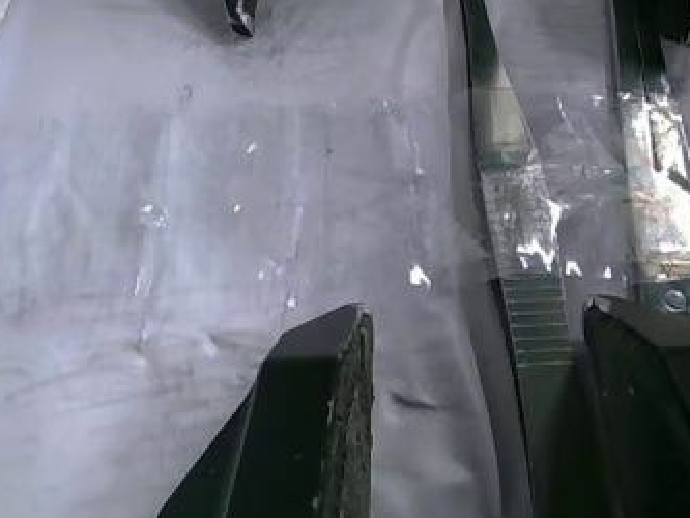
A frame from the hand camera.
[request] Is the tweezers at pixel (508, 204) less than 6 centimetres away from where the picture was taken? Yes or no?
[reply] no
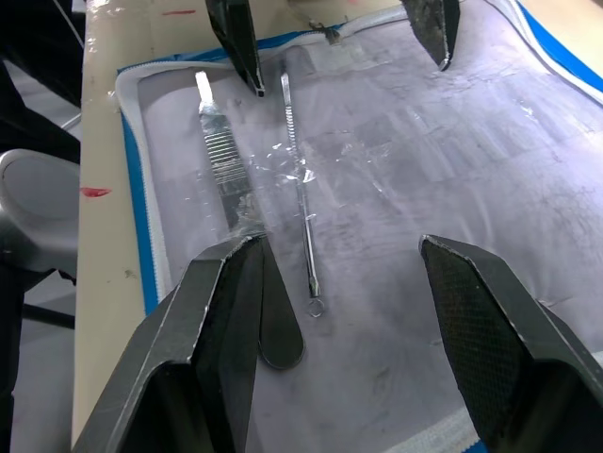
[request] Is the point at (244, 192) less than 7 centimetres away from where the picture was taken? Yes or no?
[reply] no
